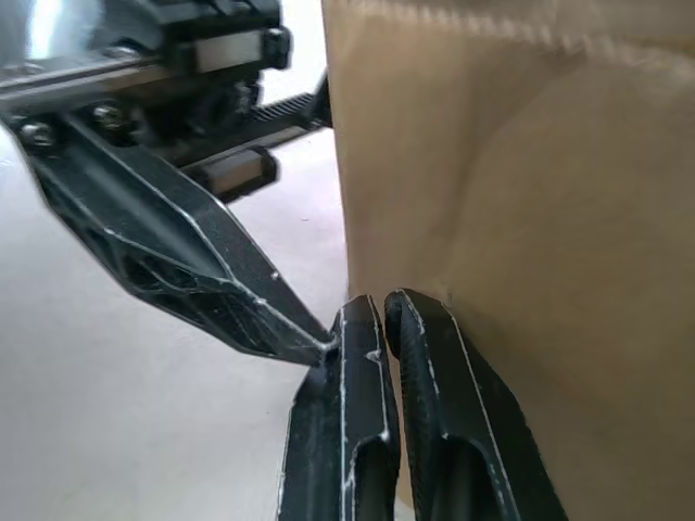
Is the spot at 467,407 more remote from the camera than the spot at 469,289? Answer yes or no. no
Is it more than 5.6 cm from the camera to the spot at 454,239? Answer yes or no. yes
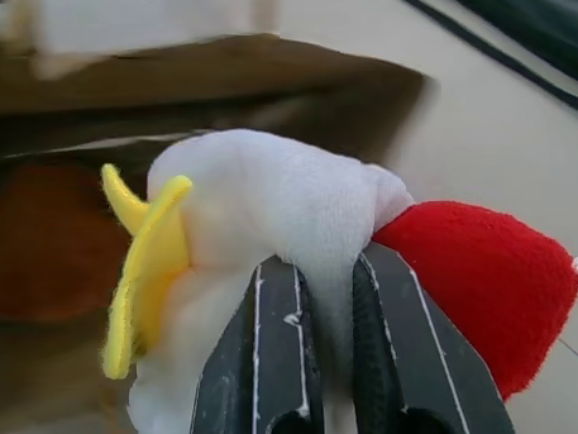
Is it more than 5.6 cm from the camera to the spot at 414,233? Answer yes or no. yes
